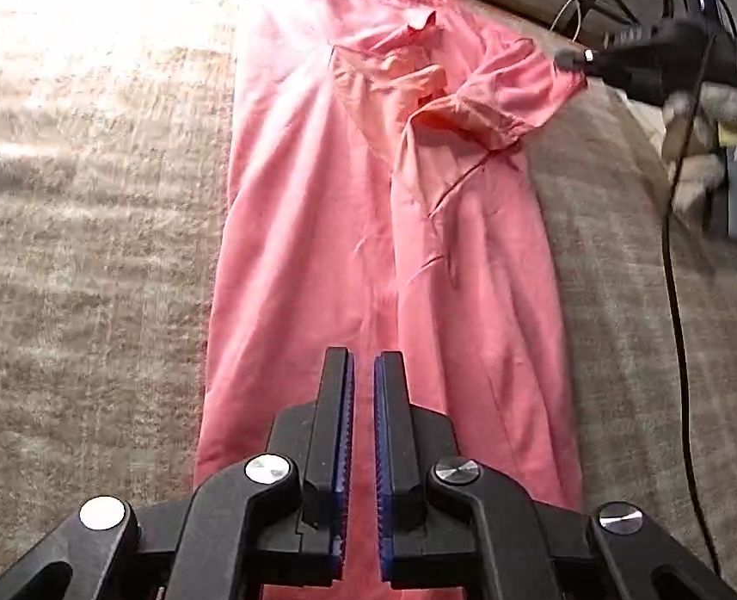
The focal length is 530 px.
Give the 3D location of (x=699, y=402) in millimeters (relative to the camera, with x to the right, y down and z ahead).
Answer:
(237, 81, 326)

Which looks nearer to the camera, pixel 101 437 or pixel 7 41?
pixel 101 437

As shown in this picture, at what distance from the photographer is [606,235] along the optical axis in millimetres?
379

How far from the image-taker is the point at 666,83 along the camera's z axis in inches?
12.50

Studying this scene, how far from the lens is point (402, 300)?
262mm

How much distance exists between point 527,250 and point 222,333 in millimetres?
194

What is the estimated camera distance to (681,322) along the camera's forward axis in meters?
0.361

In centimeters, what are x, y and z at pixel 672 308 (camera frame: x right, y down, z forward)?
(23.4, 1.3, 36.4)

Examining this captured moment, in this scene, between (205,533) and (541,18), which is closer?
(205,533)

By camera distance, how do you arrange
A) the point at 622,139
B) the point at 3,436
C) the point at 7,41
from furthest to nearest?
1. the point at 622,139
2. the point at 7,41
3. the point at 3,436

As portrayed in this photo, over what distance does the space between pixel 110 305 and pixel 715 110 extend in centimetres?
37.4

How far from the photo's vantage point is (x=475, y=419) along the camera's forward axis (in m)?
0.240

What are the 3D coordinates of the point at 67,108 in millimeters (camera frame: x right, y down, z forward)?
(-174, -105, 255)

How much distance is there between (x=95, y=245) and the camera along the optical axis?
22.6 centimetres

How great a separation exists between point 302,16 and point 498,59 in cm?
18.2

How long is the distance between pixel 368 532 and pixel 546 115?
357 mm

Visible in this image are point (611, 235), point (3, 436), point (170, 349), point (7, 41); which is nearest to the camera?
point (3, 436)

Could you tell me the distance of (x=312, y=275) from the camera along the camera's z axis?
24.9cm

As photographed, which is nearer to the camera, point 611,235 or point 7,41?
point 7,41

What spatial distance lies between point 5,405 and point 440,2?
495 millimetres

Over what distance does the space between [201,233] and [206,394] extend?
0.084m

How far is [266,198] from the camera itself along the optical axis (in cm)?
26.1

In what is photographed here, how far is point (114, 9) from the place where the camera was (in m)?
0.310
